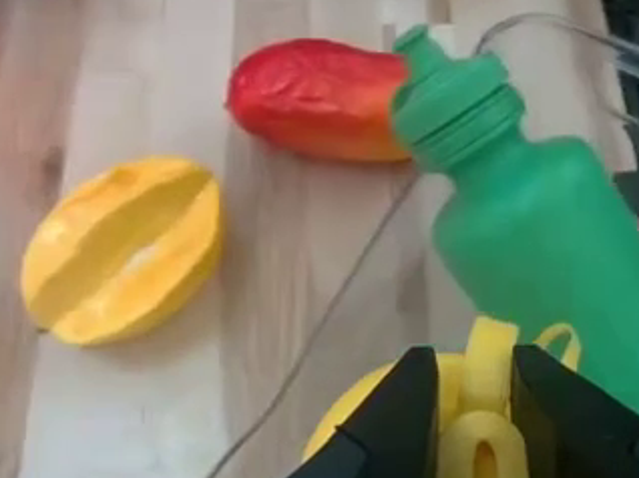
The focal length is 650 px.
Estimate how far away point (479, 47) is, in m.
0.400
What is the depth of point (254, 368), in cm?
32.3
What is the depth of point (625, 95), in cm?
39.7
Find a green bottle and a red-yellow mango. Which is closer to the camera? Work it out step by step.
Green bottle: pixel (575, 276), depth ≈ 23.6 cm
Red-yellow mango: pixel (304, 95), depth ≈ 32.2 cm
Comparison: 23.6 < 32.2
Closer: green bottle
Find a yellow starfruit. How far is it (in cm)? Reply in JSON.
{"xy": [123, 246], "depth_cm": 29.4}
